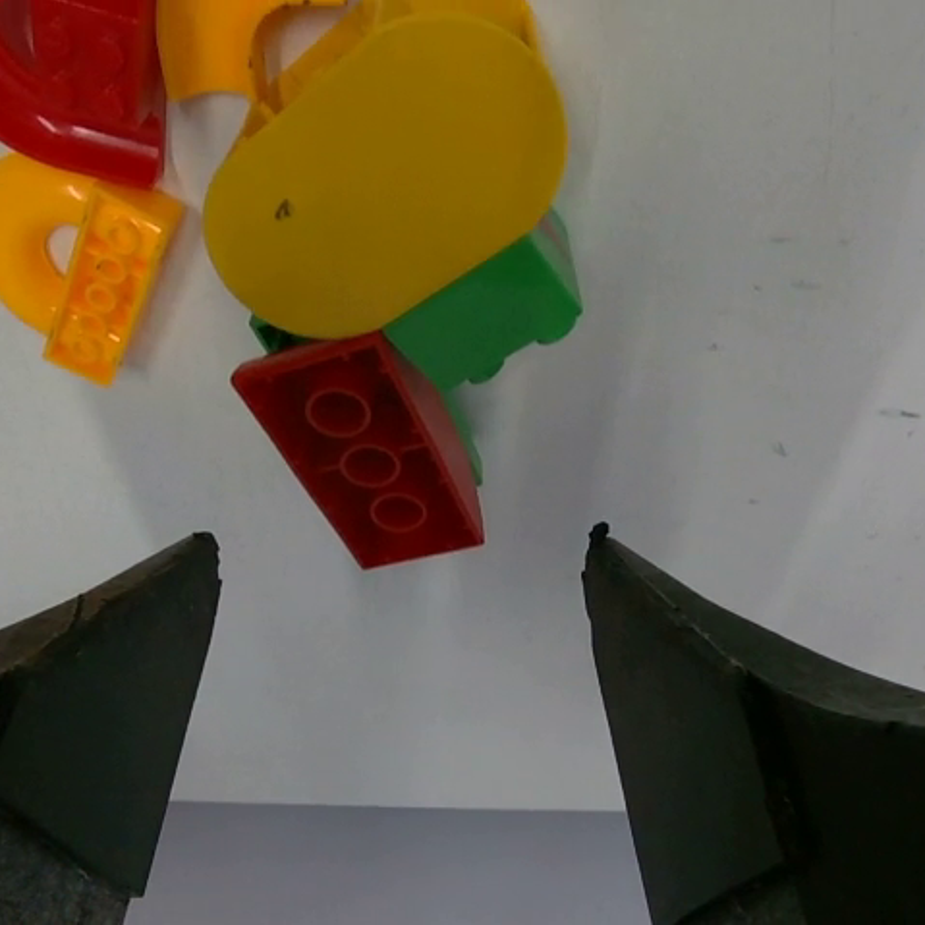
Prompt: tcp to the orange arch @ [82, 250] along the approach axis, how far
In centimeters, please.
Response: approx. 4.7 centimeters

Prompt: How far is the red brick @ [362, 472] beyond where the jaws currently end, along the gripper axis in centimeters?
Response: approx. 2.1 centimeters

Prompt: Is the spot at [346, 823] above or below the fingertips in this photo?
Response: below

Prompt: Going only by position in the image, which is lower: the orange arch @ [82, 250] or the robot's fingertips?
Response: the robot's fingertips

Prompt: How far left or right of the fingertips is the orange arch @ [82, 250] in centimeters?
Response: left: 6.4 centimeters

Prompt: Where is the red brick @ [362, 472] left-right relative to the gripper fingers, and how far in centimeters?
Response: left: 0.8 centimeters

